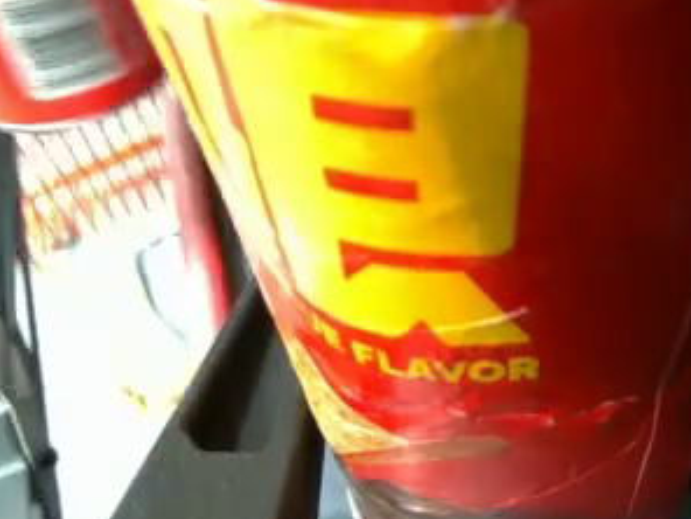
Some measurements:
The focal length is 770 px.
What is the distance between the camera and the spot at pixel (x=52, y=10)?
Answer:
approximately 0.208 m
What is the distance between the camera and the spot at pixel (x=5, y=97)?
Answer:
approximately 0.224 m
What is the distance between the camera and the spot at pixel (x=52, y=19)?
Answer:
approximately 0.209 m
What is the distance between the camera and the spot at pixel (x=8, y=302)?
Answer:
approximately 0.431 m
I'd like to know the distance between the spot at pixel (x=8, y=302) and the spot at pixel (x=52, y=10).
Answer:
approximately 0.261 m
